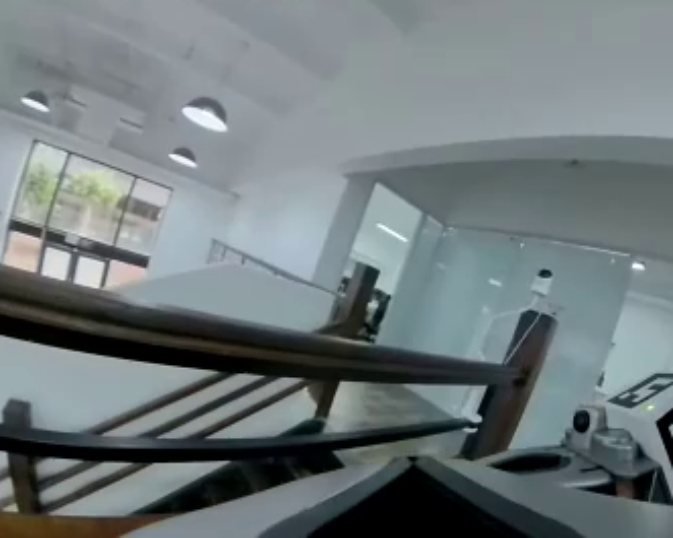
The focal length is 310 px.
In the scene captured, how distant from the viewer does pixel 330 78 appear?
3.935m

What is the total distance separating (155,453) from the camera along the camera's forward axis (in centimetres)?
44.2

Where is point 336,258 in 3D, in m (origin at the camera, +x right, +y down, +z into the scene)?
(-0.004, -0.116, 3.520)

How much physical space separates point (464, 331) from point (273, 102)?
459.8 cm

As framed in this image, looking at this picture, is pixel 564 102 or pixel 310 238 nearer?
pixel 564 102

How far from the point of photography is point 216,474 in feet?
6.511

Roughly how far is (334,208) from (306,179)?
1057 mm

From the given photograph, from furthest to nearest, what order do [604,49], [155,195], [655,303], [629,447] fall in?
[155,195], [655,303], [604,49], [629,447]

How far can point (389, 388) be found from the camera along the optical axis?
363.7 centimetres

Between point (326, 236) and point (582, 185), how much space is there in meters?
2.832

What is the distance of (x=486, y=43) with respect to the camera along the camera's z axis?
5.998 ft

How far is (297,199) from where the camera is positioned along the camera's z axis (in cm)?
428.2

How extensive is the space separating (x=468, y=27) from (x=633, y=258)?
264.9 cm

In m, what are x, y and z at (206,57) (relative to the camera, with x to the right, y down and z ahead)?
(-2.003, -3.070, 4.136)

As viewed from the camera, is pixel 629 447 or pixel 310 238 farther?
pixel 310 238

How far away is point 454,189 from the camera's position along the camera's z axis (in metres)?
3.839

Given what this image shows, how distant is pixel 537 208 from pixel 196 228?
6.659m

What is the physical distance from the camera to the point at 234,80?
179.54 inches

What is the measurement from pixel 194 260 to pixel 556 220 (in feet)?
23.071

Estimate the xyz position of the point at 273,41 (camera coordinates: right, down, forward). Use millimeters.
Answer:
(-904, -2862, 3574)

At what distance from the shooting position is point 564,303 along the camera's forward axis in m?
2.646

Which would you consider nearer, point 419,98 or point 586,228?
point 419,98

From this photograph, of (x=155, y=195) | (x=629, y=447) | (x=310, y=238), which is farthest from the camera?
(x=155, y=195)
